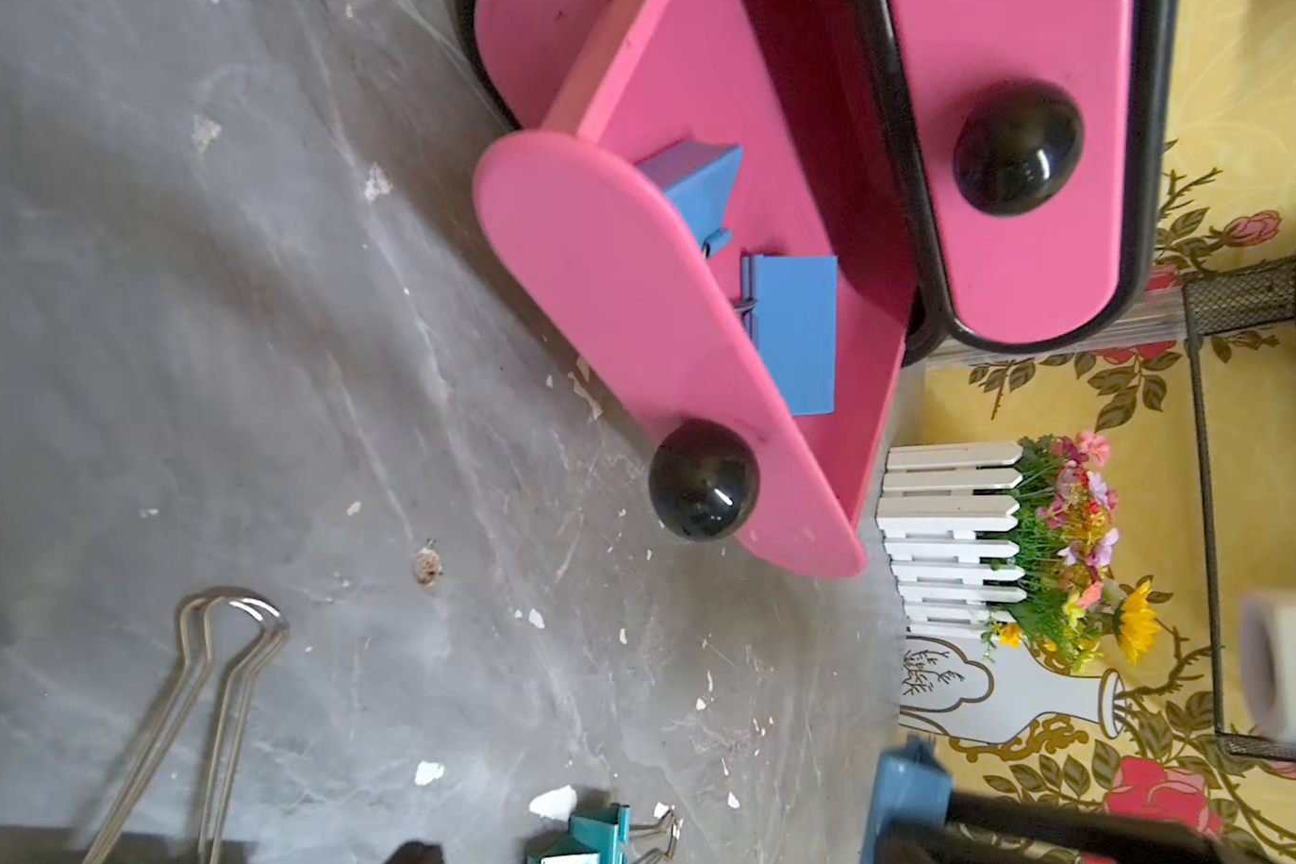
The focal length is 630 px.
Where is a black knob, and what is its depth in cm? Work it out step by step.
Location: (1017, 154)
Endpoints: (985, 104), (1052, 194)
Size in pixels = sqrt((1052 - 985)^2 + (194 - 104)^2) = 112 px
Actual size: about 2.9 cm
Distance = focal length * actual size / size in pixels = 630 * 2.9 / 112 = 16.3 cm
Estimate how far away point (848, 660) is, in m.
0.55
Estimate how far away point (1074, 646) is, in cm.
62.0
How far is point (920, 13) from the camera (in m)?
0.16
